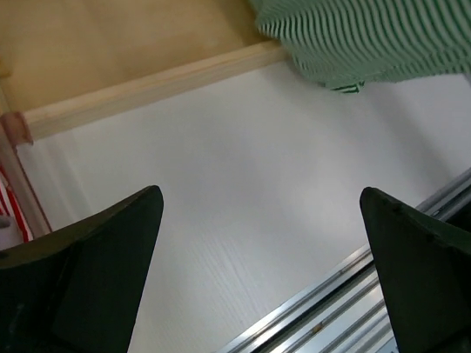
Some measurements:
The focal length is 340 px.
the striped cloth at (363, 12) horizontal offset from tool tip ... 4 inches right
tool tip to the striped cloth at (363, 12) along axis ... 12 inches
